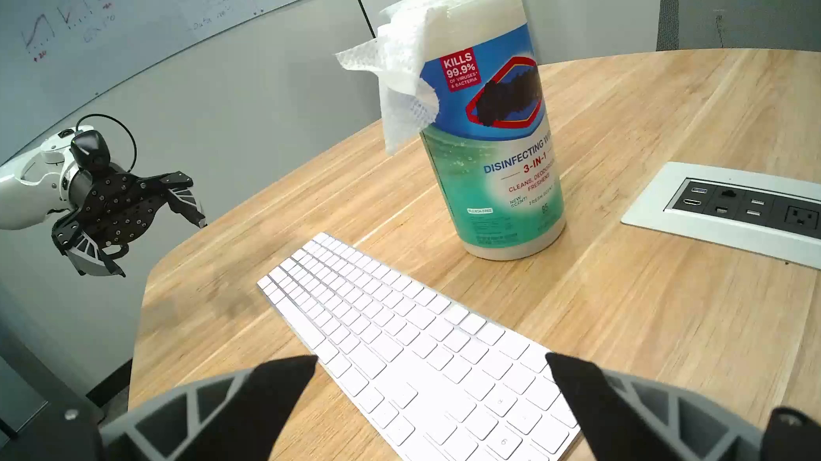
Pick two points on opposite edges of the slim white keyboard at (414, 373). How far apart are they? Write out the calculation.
Real size ≈ 11.2 cm
Opposite edges: (367, 418), (478, 314)
Apparent size = √((478 − 367)² + (418 − 314)²) = 152 px
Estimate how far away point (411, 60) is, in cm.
22.4
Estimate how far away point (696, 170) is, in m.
0.361
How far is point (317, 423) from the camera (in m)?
0.279
